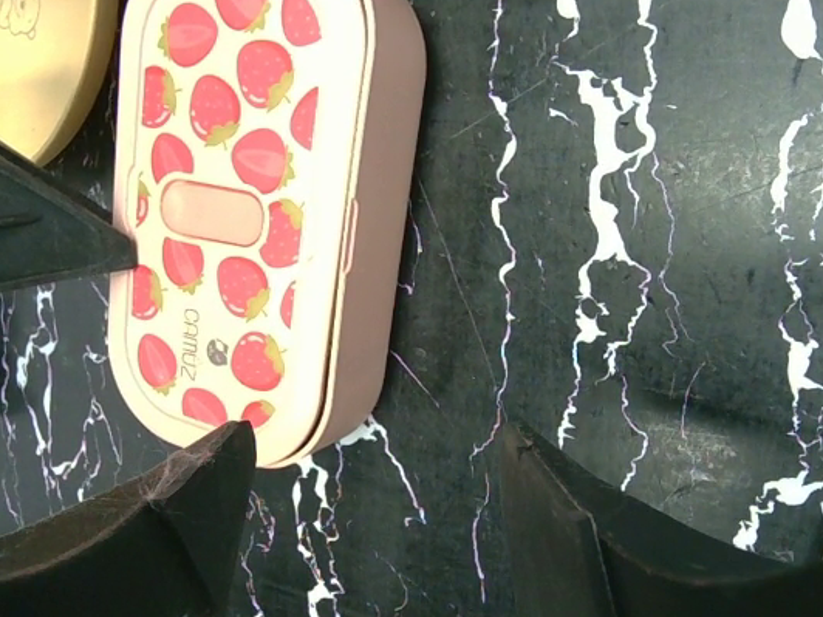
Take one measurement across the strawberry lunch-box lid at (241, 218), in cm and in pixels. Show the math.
Real size ≈ 11.3 cm
Opposite edges: (114, 213), (402, 226)
Size in the image = √((402 − 114)² + (226 − 213)²) = 288 px
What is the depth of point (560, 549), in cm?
9.2
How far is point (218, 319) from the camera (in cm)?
24.9
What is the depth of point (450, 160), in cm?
24.8
